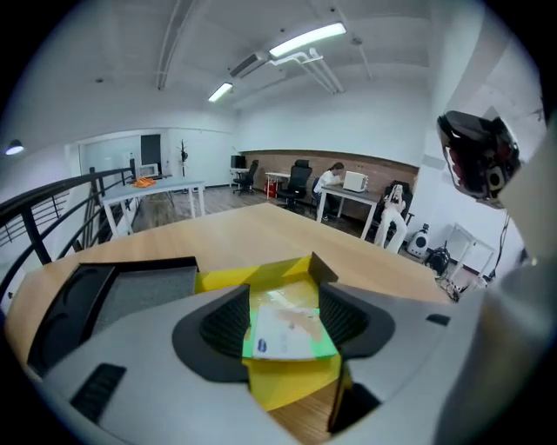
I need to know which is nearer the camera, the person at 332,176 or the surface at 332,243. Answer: The surface at 332,243
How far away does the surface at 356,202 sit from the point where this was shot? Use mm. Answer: 2622 millimeters
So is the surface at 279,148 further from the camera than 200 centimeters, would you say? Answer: Yes
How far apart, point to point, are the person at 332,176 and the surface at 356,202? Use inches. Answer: 34.2 inches
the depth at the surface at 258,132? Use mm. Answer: 3772 millimeters
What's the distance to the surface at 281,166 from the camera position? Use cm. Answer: 372.9 centimeters
